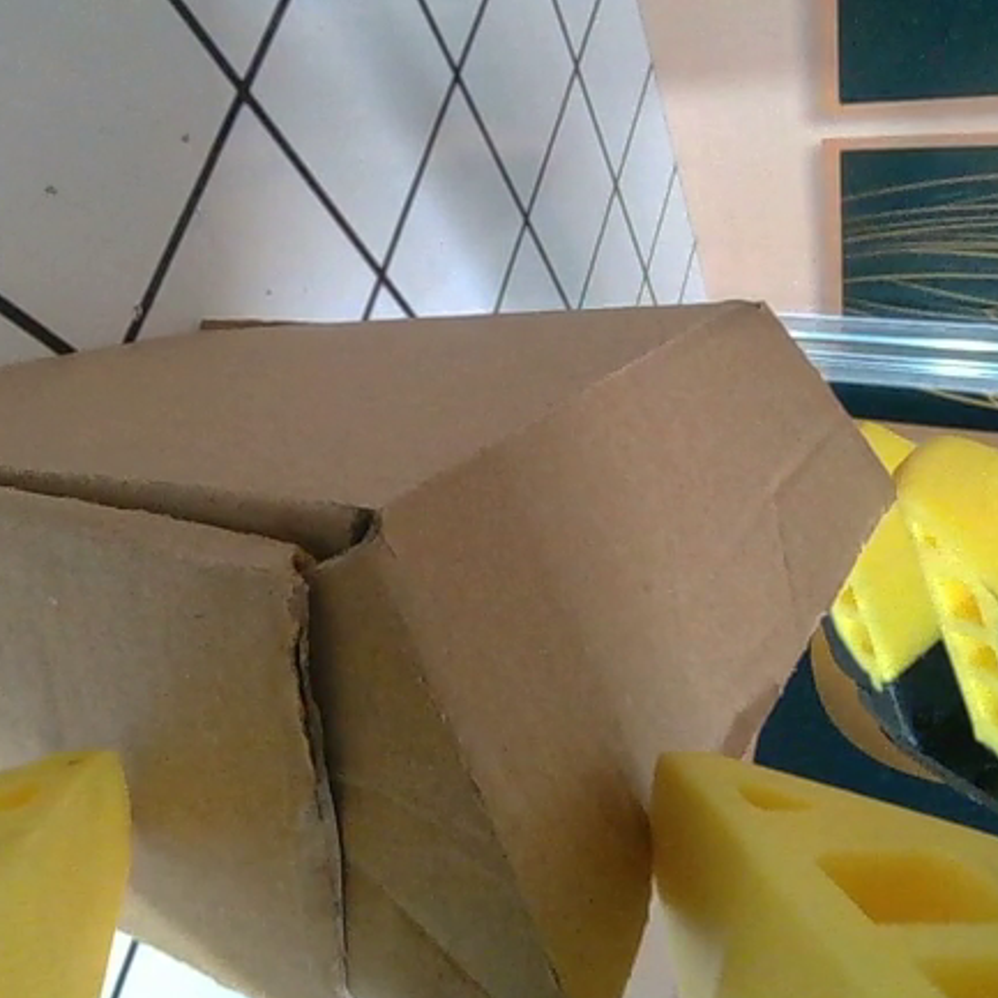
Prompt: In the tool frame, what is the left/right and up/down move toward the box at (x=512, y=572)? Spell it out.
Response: Right one centimetre, up two centimetres.

